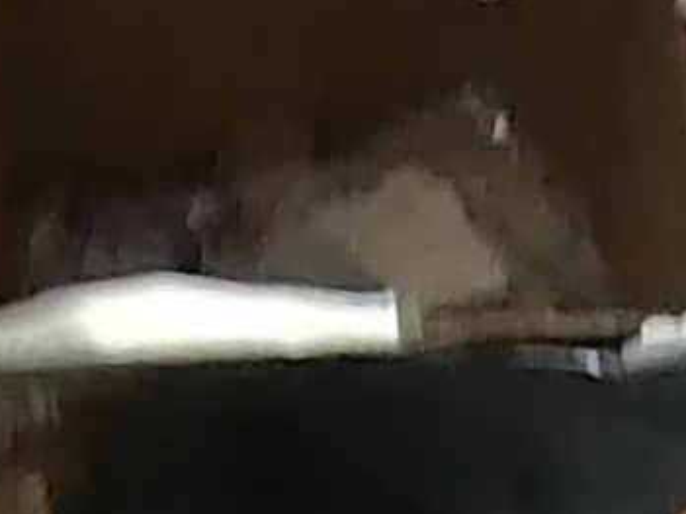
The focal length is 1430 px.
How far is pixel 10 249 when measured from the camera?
95.5 centimetres

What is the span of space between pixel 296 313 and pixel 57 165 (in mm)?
330

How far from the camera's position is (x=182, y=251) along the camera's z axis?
1.001m

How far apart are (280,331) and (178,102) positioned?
0.308m

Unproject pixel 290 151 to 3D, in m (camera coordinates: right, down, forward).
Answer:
(-0.036, -0.072, 0.976)

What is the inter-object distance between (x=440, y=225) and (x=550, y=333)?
0.213 meters

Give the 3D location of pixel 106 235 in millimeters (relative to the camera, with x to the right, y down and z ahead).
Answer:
(-164, -15, 980)

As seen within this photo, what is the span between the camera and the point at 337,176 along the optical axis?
0.883 m

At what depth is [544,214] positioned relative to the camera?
2.902 feet

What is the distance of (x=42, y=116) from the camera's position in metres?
0.919

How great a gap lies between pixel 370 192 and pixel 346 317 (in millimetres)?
219

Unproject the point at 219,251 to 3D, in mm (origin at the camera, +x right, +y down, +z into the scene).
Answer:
(-88, -4, 1008)

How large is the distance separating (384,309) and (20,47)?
32.8 centimetres

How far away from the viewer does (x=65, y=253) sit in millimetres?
971

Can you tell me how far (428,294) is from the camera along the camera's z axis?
92.1 centimetres

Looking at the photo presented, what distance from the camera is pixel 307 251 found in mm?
1022

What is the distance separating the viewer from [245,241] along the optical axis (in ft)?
3.318

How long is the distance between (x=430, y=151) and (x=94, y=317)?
0.916 feet
